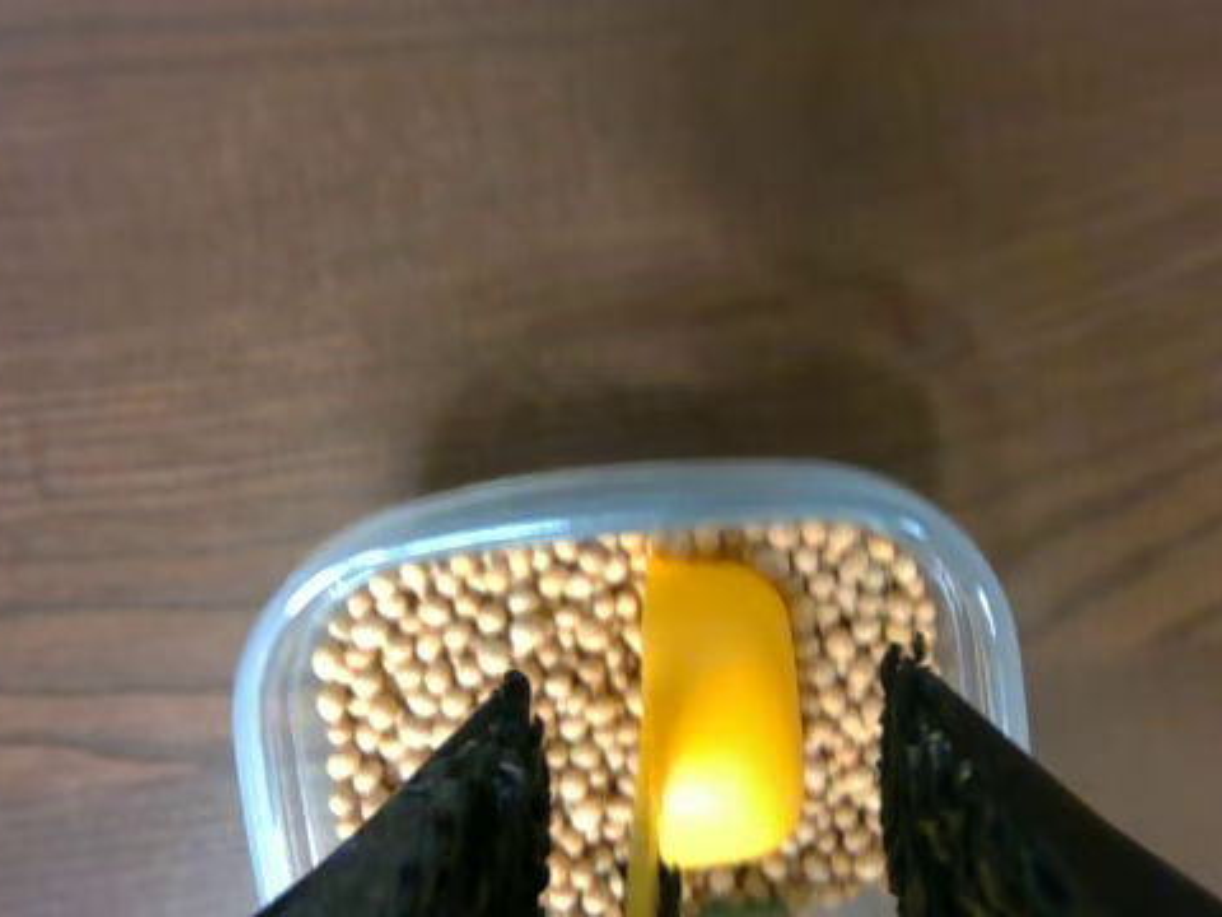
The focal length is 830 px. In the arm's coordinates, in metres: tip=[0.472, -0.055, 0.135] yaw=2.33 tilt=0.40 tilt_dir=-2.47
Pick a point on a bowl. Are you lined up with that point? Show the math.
Bowl: pixel (663, 495)
Spot straight below the gripper: (673, 609)
Gap right in the picture ~ -0.003 m
Gap up in the picture ~ 0.025 m
Picture right, in the arm's axes = (cos(yaw), sin(yaw)) = (cos(2.33), sin(2.33)) = (-0.688, 0.725)
Picture up, in the arm's axes = (-sin(yaw), cos(yaw)) = (-0.725, -0.688)
Move = gap right * picture right + gap up * picture up = -0.003 * (-0.688, 0.725) + 0.025 * (-0.725, -0.688) = (-0.016, -0.019) m
Goal = tip + move = (0.472, -0.055) + (-0.016, -0.019) = (0.456, -0.074) m
Length of the move = sqrt((-0.016)**2 + (-0.019)**2) = 0.025 m
Lined up (within 0.02 m)? 0.025 >= 0.02, so no
